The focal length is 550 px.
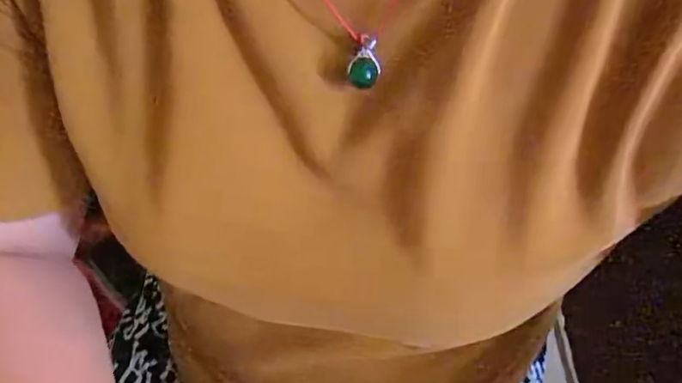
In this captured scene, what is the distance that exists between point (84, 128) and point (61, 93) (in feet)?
0.052

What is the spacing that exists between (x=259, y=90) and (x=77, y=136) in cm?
8.1

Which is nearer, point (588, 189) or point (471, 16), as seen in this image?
point (471, 16)

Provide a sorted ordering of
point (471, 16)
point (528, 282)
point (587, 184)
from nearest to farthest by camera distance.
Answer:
point (471, 16) → point (587, 184) → point (528, 282)

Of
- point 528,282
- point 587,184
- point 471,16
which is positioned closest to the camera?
point 471,16

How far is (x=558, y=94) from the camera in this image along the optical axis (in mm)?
181

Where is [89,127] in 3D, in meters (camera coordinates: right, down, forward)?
(-0.103, -0.026, 0.223)

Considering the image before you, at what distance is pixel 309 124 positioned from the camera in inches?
8.26

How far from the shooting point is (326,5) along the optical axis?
0.624 ft

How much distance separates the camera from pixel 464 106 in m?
0.187

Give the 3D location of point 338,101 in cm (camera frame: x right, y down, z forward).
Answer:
(-0.1, -3.3, 20.3)

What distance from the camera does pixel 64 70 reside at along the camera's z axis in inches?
8.36

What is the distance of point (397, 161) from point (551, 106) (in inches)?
2.21

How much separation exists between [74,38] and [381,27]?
0.117m

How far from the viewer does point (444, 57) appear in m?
0.182

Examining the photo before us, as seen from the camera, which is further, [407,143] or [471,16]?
[407,143]

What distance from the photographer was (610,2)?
16.4 cm

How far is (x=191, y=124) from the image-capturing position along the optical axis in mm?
216

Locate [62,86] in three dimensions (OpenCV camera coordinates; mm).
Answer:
(-110, -42, 216)

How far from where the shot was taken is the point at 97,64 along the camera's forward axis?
0.699 feet

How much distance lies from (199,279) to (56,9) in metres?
0.131

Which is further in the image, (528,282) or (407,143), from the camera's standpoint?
(528,282)
